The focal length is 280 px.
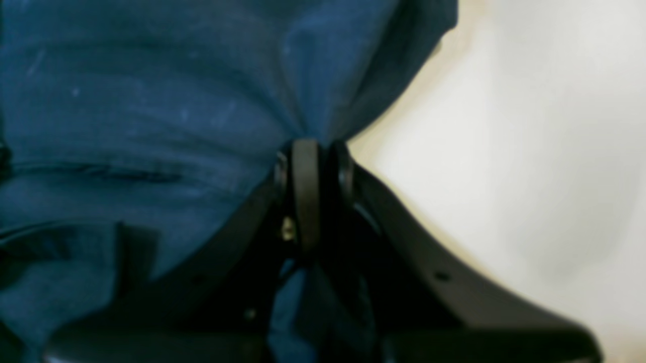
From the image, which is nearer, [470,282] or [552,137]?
[470,282]

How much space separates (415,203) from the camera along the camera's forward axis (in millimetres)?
111

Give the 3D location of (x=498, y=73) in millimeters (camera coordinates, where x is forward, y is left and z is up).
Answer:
(110, -70, 44)

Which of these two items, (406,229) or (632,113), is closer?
(406,229)

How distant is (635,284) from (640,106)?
71 mm

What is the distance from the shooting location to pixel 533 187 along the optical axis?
11.0 cm

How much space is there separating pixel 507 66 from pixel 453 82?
0.074 ft

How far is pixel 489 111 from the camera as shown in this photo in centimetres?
11.0

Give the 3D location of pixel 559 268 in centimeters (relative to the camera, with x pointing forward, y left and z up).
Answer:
(11.0, -9.5, -3.5)

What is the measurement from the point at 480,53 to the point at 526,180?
0.054 m

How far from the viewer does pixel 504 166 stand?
110 mm

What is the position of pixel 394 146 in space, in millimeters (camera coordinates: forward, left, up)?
(111, -28, 14)

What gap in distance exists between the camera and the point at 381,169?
0.368 ft

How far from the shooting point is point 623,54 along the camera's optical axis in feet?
0.352

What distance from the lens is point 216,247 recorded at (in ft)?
0.221

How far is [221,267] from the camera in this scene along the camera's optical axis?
0.061 meters

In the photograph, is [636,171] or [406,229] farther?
[636,171]

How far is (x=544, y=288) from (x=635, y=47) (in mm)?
102

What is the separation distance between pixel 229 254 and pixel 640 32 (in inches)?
6.73

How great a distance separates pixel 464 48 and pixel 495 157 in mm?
45

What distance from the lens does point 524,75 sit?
0.360 ft
